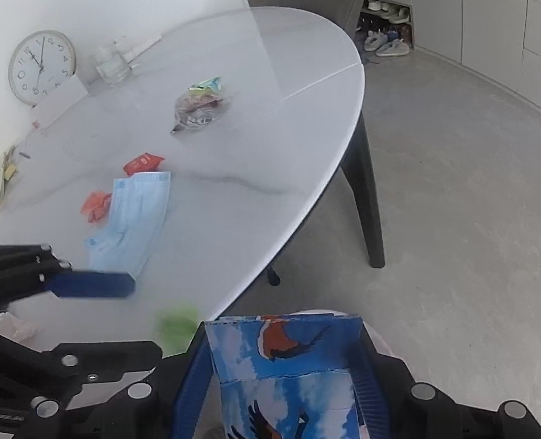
- Range to pixel (203, 186)?
- 15.2 in.
- Is pixel (484, 275) more than 20 in from where the picture was taken?
- Yep.
- Need to know if pixel (399, 428) is further from the camera than pixel (100, 339).
- Nope.
- How long would a straight line from pixel (100, 339) to pixel (484, 275) be?
- 43.2 in.
- From where the camera stands, is pixel (79, 178) or pixel (526, 360) closer?
- Pixel (79, 178).
- How far apart are pixel (203, 186) and pixel (526, 360) in real space, point to point?
- 41.0 in.
- So how far away from us is pixel (212, 430) in this picture?
- 34.0 in.
